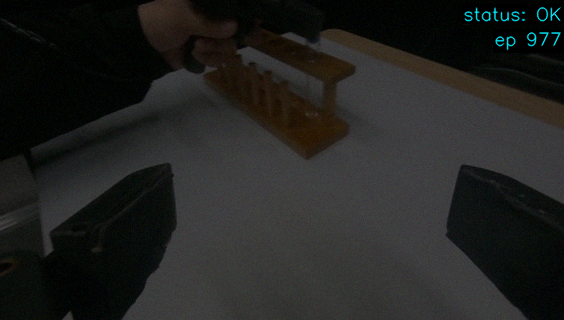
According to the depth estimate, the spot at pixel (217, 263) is 231 millimeters from the camera.
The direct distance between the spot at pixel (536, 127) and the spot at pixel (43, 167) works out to 572 millimeters.
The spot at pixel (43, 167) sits 332 millimeters from the camera.
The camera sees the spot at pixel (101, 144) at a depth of 355 millimeters.
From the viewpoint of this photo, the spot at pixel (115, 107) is 330 millimeters away.
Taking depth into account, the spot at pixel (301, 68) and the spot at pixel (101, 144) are 260 millimeters apart.
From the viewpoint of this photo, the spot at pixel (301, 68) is 300 millimeters away.
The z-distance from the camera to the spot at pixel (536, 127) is 331 millimeters.
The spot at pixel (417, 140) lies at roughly 326 millimeters from the camera.
